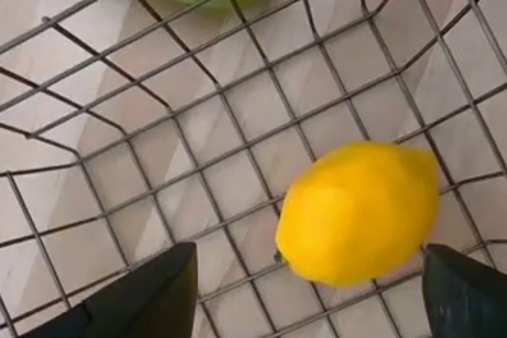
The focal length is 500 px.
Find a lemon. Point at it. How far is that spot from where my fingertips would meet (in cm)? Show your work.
Where the fingertips would meet: pixel (316, 262), depth ≈ 11.0 cm
Lemon: pixel (358, 212), depth ≈ 18.2 cm
Forward = object depth - fingertip depth = 18.2 - 11.0 = 7.2 cm
Right of the fingertips ≈ 2.2 cm
Down from the fingertips ≈ -0.6 cm
Total distance = sqrt(forward^2 + right^2 + down^2) = sqrt(7.2^2 + 2.2^2 + (-0.6)^2) = 7.6 cm
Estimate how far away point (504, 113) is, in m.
0.225
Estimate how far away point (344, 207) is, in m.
0.183
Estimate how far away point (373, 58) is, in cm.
23.6
